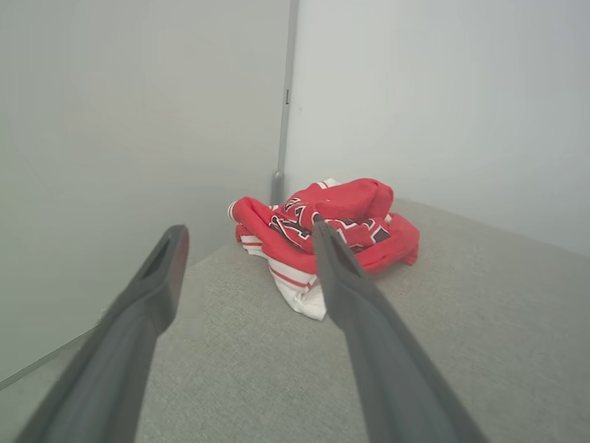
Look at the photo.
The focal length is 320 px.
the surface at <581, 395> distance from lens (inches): 9.6
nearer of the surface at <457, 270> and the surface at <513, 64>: surface at <457, 270>
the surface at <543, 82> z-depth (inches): 21.9
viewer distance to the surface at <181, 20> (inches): 19.7
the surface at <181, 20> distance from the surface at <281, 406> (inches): 22.7
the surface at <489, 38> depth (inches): 22.5
